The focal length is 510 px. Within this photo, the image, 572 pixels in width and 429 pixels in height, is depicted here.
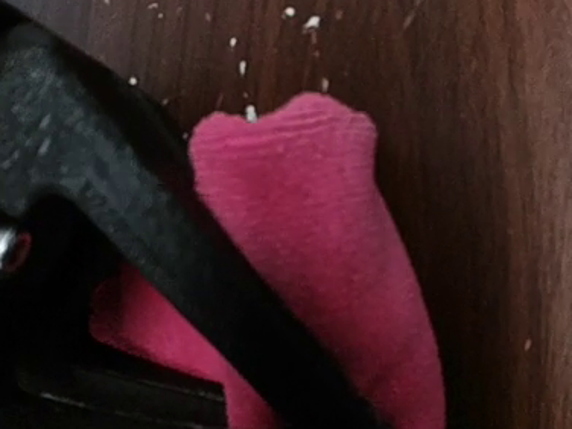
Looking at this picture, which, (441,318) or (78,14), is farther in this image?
(78,14)

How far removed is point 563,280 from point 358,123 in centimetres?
4.4

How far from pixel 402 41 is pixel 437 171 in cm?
2.7

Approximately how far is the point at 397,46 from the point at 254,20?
0.123ft

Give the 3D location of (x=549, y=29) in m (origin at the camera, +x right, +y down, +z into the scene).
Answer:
(0.047, -0.035, 0.081)

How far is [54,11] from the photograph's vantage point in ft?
0.548

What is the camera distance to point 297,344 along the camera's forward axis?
6.9cm

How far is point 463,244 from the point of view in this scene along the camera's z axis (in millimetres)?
88

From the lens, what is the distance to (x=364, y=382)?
0.259 feet

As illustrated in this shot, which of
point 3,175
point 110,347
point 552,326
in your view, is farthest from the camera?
point 110,347

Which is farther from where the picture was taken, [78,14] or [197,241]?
[78,14]

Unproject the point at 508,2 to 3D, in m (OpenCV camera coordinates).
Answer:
(0.041, -0.041, 0.085)

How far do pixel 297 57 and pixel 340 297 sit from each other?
5.7 cm

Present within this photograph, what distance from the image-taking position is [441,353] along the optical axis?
0.290 ft

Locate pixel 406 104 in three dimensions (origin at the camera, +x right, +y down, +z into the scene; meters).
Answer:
(0.023, -0.021, 0.095)

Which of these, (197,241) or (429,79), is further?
(429,79)

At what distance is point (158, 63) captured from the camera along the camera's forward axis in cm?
13.2

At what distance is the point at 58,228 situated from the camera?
0.068 meters

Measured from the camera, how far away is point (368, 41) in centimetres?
10.0

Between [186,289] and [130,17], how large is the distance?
0.357 feet

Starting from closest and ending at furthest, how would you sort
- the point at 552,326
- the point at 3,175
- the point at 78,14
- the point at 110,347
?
the point at 3,175 → the point at 552,326 → the point at 110,347 → the point at 78,14

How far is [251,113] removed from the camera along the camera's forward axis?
11.4 cm
